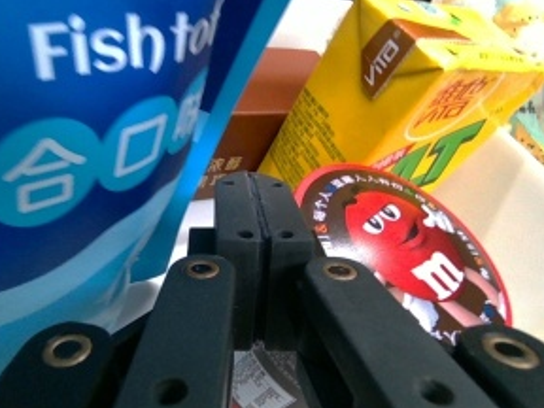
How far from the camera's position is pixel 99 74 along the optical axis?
0.168 feet

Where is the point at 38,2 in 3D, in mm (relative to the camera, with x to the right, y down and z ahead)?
(-26, -22, 42)

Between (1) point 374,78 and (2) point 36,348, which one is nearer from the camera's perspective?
(2) point 36,348

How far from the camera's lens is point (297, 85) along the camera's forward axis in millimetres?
189

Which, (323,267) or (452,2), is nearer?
(323,267)

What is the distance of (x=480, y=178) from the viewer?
0.595 feet

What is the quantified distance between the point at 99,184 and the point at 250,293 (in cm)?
3.8

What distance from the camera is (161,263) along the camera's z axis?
0.468ft

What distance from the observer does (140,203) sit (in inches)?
2.89

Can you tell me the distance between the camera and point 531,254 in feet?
0.55

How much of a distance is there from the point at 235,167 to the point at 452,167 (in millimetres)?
91

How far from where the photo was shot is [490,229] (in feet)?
0.59

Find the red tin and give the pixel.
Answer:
(412, 244)

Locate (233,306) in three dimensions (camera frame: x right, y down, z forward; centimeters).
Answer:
(-0.6, 1.6, 6.5)

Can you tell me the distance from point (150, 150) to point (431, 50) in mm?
90

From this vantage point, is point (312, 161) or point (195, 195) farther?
point (195, 195)

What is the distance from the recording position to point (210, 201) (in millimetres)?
198

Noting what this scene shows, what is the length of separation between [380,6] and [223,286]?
0.339 ft
